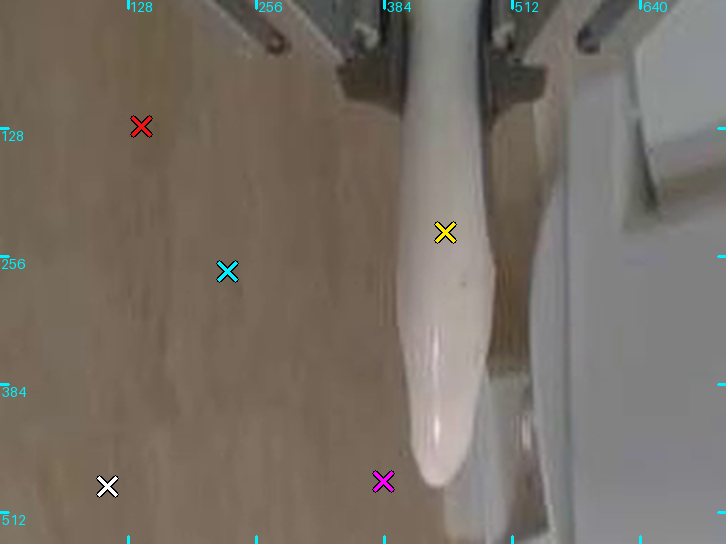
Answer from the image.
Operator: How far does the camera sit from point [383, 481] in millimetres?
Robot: Approx. 610mm.
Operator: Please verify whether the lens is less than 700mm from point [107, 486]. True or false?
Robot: True.
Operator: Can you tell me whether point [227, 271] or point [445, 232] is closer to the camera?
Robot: Point [445, 232].
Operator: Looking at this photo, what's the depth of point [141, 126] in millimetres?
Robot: Approx. 529mm.
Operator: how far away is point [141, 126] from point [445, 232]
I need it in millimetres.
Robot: Approx. 382mm.
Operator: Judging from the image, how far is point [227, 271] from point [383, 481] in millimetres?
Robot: Approx. 152mm.
